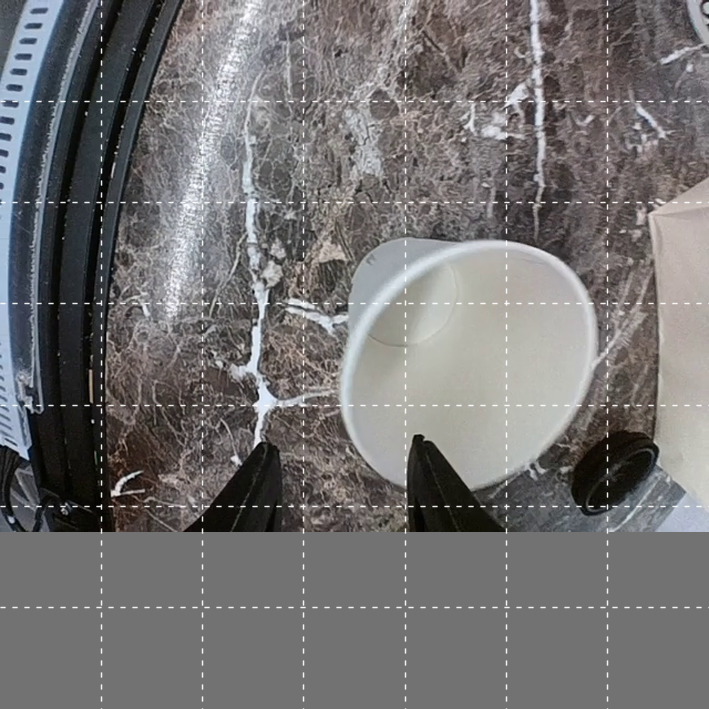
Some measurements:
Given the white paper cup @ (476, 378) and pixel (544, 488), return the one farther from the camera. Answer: Pixel (544, 488), I'd say.
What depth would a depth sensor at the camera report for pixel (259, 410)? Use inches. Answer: 8.9 inches, roughly.
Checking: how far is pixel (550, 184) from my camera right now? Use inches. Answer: It's about 8.1 inches away.
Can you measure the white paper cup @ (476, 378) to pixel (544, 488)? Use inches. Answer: ~8.9 inches
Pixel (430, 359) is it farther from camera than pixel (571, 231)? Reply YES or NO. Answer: NO
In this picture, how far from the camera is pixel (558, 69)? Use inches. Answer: Approximately 7.4 inches.
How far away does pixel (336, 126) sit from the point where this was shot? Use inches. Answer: 7.5 inches.
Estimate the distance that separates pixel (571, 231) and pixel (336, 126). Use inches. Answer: ~6.3 inches
